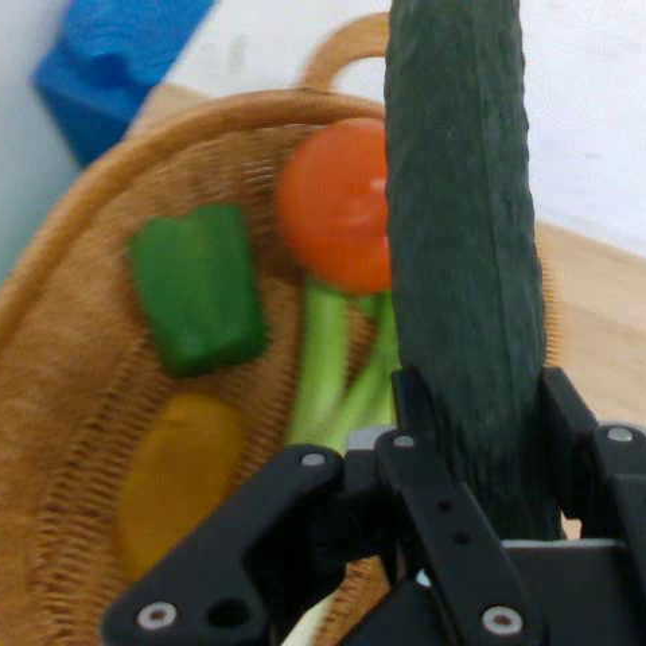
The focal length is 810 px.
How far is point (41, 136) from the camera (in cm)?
68.9
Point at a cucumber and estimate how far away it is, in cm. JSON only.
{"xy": [462, 242], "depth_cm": 18.8}
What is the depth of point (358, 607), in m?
0.415
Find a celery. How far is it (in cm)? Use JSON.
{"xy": [337, 362], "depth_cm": 44.2}
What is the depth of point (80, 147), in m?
0.720
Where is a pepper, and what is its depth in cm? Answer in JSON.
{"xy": [198, 285], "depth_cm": 40.9}
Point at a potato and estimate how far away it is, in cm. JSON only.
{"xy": [178, 474], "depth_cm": 42.6}
